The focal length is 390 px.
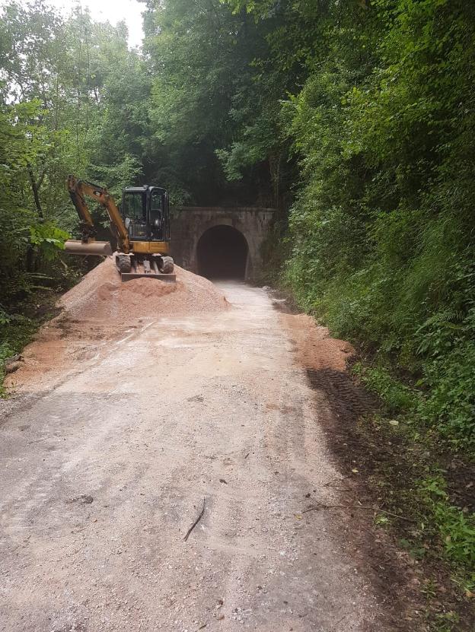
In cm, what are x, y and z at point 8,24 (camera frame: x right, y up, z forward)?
(-970, 1237, 1675)

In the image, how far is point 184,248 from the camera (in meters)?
22.6

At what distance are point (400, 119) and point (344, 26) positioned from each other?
174 cm

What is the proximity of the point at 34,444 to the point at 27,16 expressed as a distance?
19.8 m

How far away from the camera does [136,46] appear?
1195 inches

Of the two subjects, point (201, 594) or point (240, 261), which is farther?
point (240, 261)

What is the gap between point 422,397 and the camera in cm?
464

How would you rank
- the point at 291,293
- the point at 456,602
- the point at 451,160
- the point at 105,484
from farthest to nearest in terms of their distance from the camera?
1. the point at 291,293
2. the point at 451,160
3. the point at 105,484
4. the point at 456,602

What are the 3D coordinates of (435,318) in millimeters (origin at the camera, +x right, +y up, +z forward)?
(2554, -30, 5105)

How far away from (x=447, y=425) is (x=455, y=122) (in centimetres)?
405

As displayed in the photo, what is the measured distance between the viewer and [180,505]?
9.87 feet

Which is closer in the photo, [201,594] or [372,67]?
[201,594]

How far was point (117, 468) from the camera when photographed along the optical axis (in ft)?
11.4

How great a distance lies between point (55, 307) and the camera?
11.2m

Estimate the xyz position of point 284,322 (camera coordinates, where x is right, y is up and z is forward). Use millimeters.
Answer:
(1215, -158, 10250)

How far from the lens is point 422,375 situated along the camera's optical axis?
509cm

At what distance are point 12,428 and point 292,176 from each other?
19.0m

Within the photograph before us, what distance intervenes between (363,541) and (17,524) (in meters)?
2.41

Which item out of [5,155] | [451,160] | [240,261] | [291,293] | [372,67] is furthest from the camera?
[240,261]

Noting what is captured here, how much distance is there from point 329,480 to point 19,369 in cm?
510

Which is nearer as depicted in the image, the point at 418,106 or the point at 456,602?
the point at 456,602

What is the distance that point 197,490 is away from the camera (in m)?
3.20

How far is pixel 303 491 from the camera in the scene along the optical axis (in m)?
3.23
